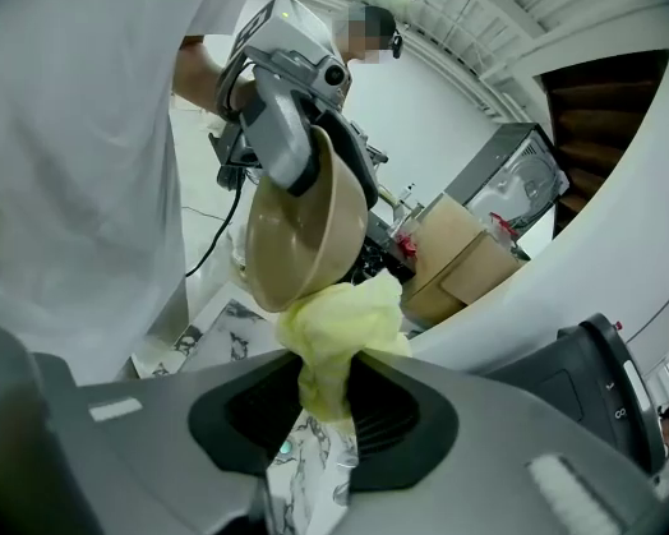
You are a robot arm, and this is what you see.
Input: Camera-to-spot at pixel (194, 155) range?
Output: The scene depth at the spot at pixel (194, 155) is 1724 mm.
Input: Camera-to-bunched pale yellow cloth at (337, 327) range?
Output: The scene depth at the bunched pale yellow cloth at (337, 327) is 99 mm.
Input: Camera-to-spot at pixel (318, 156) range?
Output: The scene depth at the spot at pixel (318, 156) is 79 mm.
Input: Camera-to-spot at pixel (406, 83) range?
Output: The scene depth at the spot at pixel (406, 83) is 1986 mm.
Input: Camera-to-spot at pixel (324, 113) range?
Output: The scene depth at the spot at pixel (324, 113) is 130 mm.
